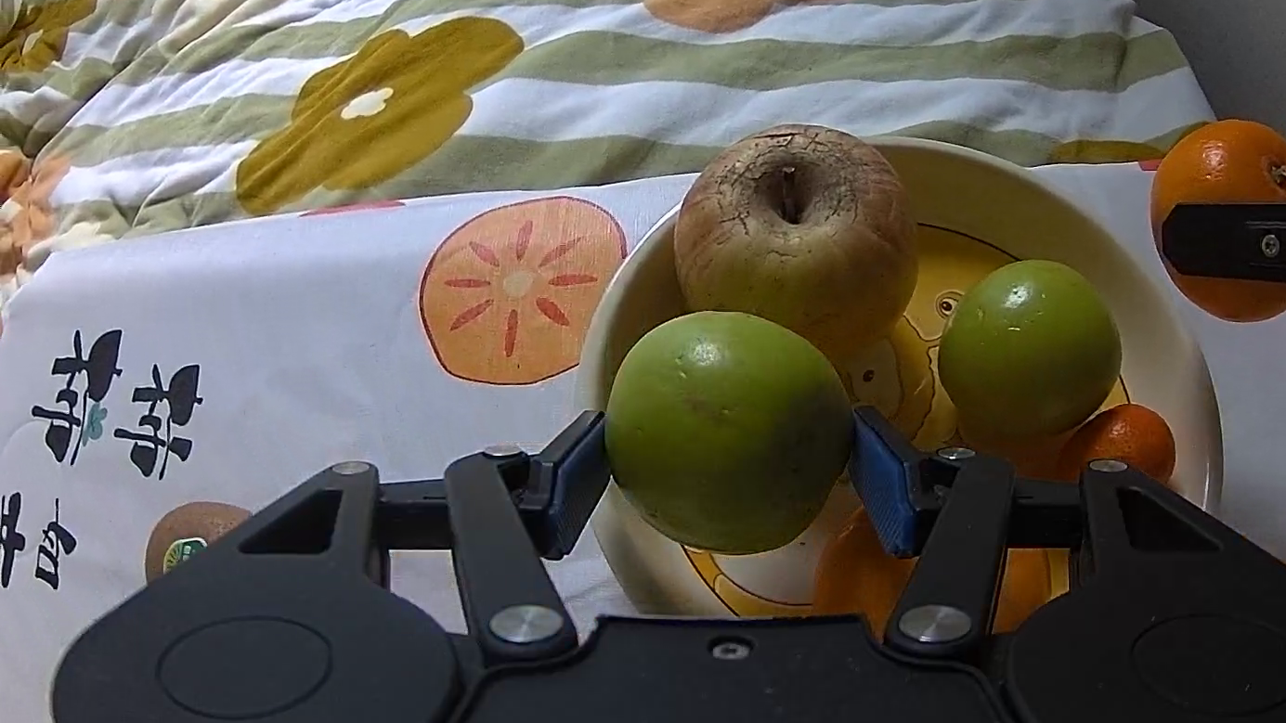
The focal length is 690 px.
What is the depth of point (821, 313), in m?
0.180
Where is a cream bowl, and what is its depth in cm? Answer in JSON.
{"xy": [1200, 368], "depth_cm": 18.9}
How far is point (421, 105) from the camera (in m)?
0.562
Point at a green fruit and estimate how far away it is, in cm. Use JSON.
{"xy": [729, 446], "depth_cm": 12.0}
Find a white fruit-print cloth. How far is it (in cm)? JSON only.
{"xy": [279, 331], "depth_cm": 23.4}
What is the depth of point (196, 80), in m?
0.635
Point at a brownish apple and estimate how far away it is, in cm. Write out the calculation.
Pixel: (793, 233)
Edge pixels: (687, 192), (916, 278)
Size in the image = sqrt((916 - 687)^2 + (278 - 192)^2) = 245 px
True size ≈ 6.9 cm
Distance = focal length * true size / size in the image = 690 * 6.9 / 245 = 19.4 cm
